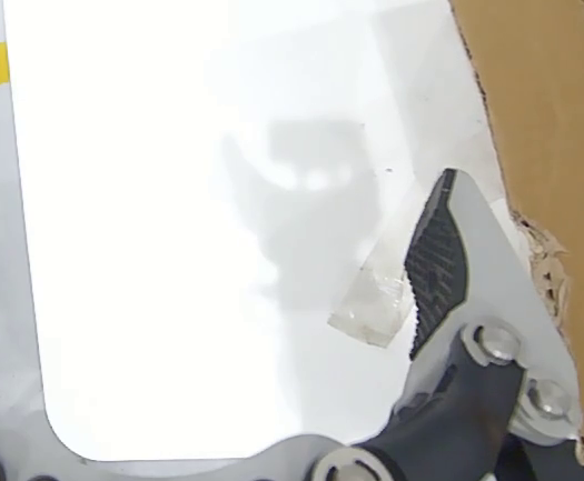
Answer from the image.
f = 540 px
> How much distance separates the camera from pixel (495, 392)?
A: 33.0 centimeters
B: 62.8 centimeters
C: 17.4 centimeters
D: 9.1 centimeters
D
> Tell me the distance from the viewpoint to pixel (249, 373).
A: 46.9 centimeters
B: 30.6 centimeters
A
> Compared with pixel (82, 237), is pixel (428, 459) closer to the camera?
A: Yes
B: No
A
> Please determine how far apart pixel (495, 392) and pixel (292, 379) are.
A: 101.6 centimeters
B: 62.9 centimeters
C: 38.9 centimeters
C
